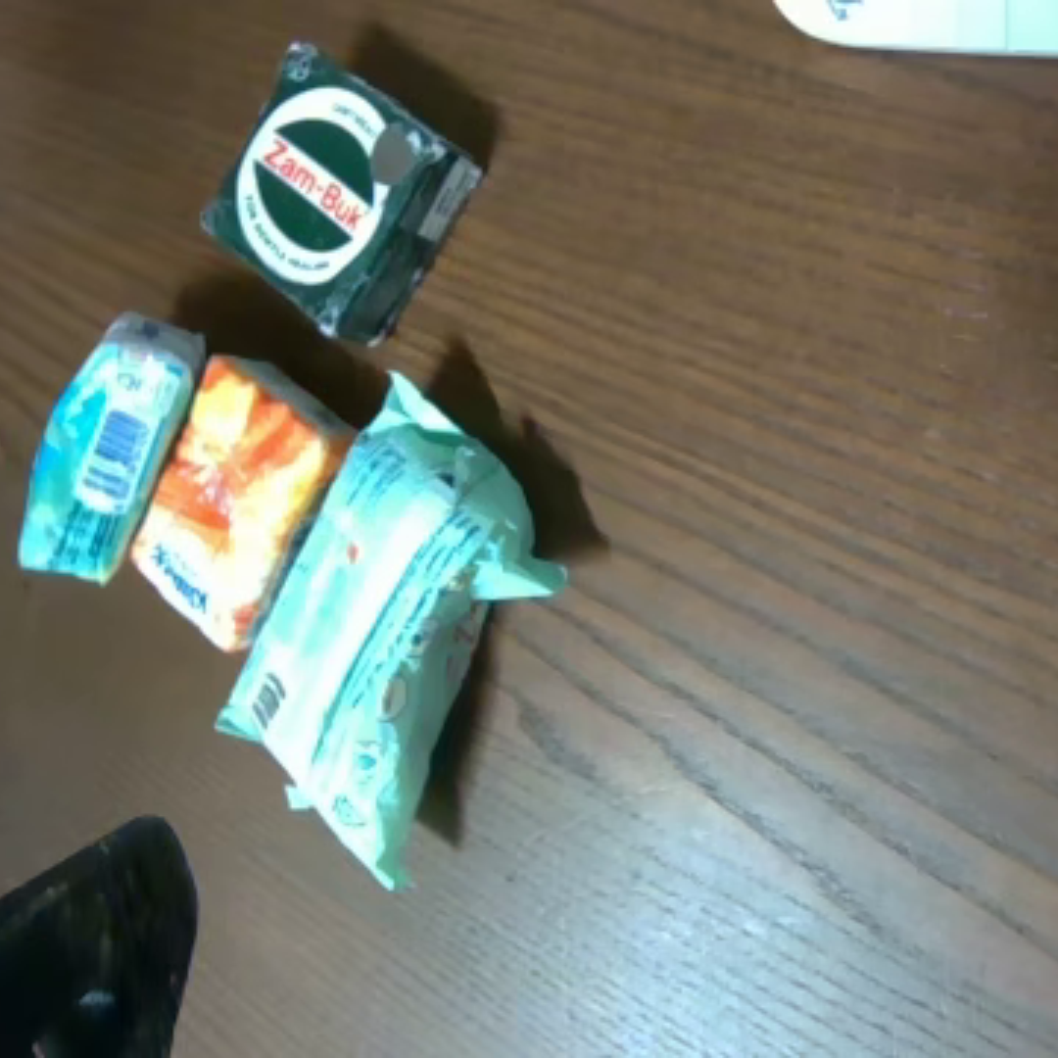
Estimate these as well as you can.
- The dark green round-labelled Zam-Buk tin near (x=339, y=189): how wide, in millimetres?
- ~66 millimetres
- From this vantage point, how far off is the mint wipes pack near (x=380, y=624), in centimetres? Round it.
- ~25 centimetres
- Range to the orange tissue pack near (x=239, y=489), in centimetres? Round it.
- ~27 centimetres
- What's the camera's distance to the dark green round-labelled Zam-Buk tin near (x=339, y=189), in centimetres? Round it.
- ~27 centimetres
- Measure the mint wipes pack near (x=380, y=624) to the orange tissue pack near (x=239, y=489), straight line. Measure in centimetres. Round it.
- ~6 centimetres
